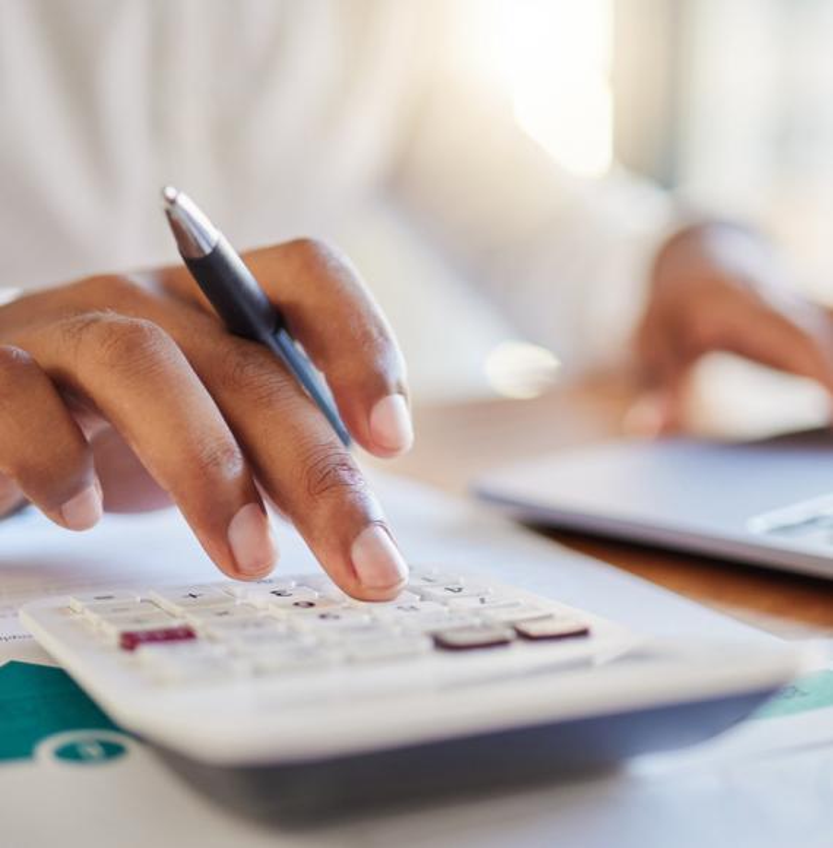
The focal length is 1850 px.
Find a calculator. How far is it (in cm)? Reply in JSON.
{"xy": [389, 683], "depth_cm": 30.3}
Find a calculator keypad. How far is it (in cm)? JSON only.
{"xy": [312, 626], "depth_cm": 33.5}
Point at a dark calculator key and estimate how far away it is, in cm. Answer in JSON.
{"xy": [551, 629], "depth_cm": 32.9}
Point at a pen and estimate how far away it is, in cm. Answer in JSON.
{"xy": [241, 297], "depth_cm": 42.9}
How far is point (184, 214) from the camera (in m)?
0.398
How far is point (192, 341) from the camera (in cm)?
43.3
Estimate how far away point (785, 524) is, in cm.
46.7
